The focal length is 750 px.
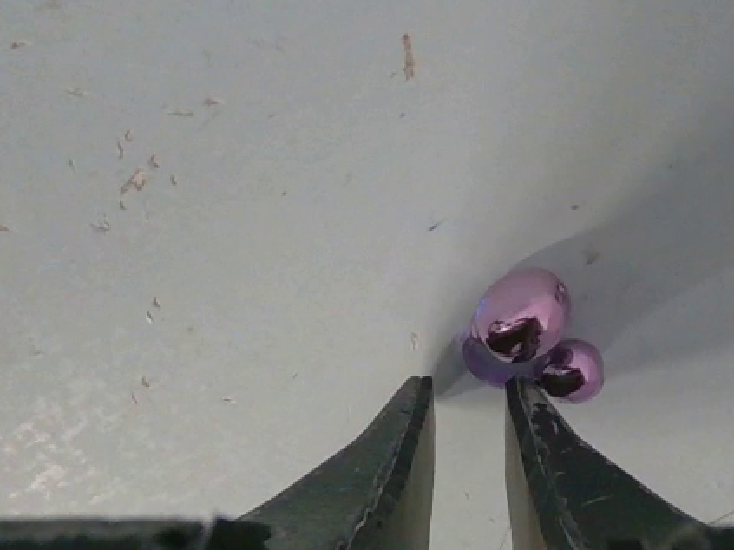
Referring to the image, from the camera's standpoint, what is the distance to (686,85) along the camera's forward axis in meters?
0.126

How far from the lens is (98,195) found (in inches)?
5.74

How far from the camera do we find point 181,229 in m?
0.147

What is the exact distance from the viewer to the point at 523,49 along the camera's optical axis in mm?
127

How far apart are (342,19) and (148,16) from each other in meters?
0.033

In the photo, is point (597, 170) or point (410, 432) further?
point (597, 170)

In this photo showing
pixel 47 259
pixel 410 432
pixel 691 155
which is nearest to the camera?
pixel 410 432

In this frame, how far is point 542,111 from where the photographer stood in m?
0.131

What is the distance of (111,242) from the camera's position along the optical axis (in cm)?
14.9

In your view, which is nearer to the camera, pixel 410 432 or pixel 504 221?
pixel 410 432

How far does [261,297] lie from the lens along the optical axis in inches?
5.88

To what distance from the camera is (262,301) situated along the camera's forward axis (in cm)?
15.0

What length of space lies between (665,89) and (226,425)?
0.109 metres

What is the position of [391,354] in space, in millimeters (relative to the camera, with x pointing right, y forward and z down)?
(5, 150, 16)

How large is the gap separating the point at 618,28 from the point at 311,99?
0.055 meters

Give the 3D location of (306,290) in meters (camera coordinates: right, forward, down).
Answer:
(-0.011, 0.148, 0.003)

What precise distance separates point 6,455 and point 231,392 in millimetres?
53

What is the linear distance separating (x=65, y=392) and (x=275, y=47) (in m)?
0.084

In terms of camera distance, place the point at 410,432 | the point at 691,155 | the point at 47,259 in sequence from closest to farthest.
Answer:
1. the point at 410,432
2. the point at 691,155
3. the point at 47,259

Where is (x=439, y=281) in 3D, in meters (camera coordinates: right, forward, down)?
(0.014, 0.144, 0.001)

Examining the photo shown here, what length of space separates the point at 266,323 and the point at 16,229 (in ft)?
0.161

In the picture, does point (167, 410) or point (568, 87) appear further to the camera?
point (167, 410)

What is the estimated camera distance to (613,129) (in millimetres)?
130
